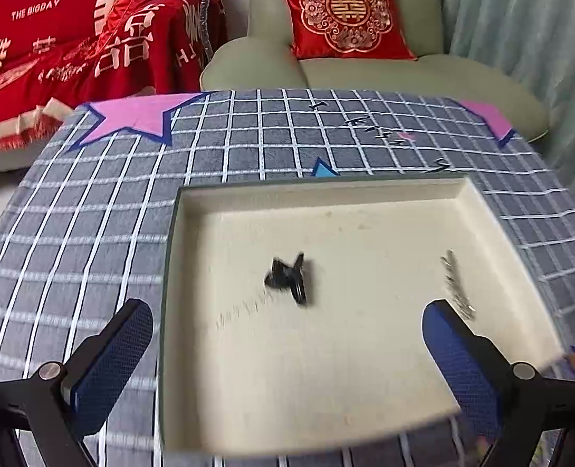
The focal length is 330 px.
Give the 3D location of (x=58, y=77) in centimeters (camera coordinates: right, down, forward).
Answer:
(-71.0, -46.6, 73.4)

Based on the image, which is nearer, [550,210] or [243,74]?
[550,210]

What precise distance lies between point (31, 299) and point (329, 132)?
0.380m

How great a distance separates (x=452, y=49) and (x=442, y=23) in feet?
0.413

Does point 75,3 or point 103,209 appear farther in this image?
point 75,3

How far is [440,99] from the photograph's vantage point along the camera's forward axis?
503mm

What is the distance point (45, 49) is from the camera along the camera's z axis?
3.235 ft

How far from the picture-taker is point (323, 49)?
2.863 feet

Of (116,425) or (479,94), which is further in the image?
(479,94)

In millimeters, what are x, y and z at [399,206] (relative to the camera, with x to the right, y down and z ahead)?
(112, -25, 311)

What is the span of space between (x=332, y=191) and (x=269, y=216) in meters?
0.062

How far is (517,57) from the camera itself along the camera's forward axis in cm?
79.9

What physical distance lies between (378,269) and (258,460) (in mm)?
173

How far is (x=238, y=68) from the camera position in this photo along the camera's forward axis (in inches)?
25.74

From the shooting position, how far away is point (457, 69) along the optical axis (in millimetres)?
852

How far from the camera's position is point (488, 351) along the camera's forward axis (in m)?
0.075

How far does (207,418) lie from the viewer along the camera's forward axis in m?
0.179
